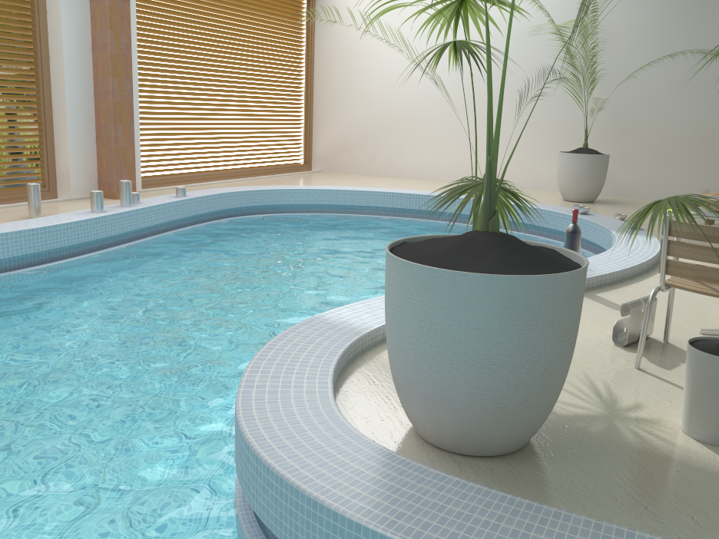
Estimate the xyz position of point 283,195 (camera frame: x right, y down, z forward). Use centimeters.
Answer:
(-97, -95, 872)

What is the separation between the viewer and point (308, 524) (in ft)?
6.09

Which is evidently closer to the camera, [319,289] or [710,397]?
[710,397]

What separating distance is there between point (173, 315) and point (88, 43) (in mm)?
4451

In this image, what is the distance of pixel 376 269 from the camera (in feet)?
19.5

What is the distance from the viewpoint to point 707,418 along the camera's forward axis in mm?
2373

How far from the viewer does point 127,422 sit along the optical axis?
9.62ft

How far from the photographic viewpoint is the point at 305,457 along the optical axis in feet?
6.64

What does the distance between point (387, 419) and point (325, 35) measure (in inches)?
403

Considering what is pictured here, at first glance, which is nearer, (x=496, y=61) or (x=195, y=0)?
(x=195, y=0)

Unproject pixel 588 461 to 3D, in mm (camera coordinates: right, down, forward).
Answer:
(747, 627, 2234)

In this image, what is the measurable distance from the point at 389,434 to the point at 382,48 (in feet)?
32.0

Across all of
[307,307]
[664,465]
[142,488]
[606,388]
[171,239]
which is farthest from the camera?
[171,239]

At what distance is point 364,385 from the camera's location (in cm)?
277

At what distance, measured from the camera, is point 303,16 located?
11.7 m

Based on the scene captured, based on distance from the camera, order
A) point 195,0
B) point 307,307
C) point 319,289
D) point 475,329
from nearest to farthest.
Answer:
1. point 475,329
2. point 307,307
3. point 319,289
4. point 195,0

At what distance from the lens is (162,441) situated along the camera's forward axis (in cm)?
279

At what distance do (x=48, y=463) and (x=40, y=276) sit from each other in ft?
10.0

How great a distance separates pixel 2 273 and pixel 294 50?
7.66 m

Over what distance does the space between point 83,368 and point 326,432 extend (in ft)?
6.12

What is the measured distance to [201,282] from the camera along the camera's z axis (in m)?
5.29

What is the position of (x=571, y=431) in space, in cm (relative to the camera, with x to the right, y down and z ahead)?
(76, 58, 245)

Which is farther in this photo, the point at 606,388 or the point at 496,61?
the point at 496,61
